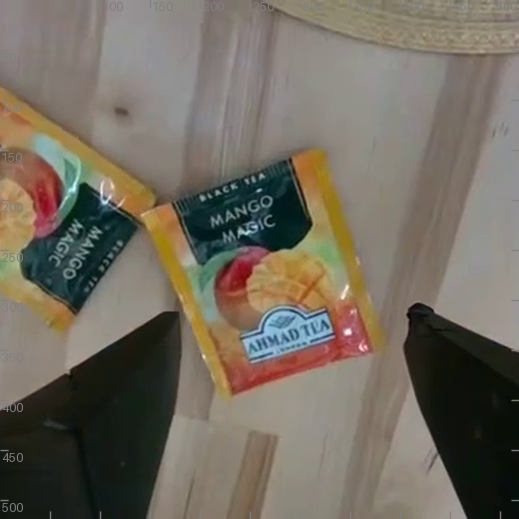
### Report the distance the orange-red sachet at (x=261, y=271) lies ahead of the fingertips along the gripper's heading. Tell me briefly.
Approximately 5.8 centimeters.

